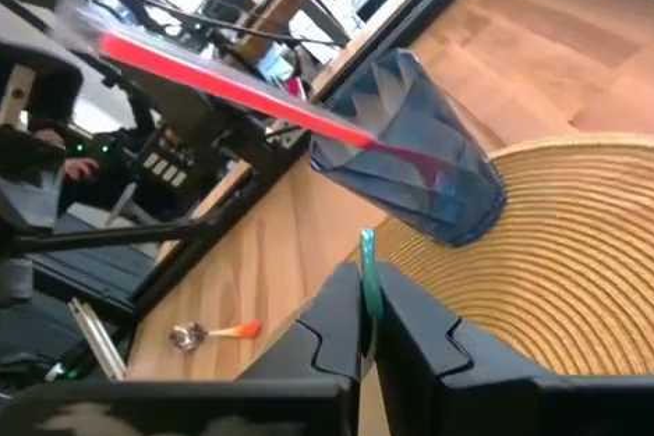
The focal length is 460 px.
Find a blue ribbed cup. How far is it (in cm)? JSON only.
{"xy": [434, 184], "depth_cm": 26.5}
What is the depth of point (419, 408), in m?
0.07
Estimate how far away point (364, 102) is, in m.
0.29
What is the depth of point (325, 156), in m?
0.29
